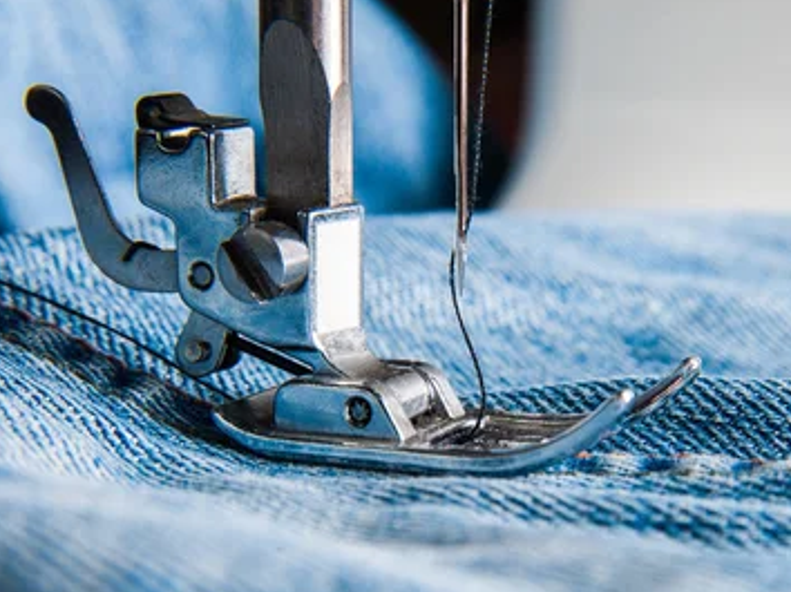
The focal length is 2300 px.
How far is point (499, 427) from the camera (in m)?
0.174
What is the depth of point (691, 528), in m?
0.153
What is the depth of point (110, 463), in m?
0.168
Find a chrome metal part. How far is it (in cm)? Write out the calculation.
Location: (454, 434)
Opposite edges: (222, 430), (696, 376)
Apparent size = sqrt((696 - 222)**2 + (430 - 376)**2) = 477 px
Real size ~ 3.5 cm
Depth = focal length * real size / apparent size = 2300 * 3.5 / 477 = 16.9 cm
